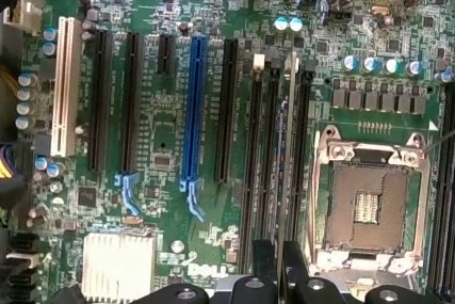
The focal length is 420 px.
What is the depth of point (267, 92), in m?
0.270
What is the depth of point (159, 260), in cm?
27.6
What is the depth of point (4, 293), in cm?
27.0
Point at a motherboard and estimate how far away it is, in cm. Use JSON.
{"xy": [205, 114], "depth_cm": 27.2}
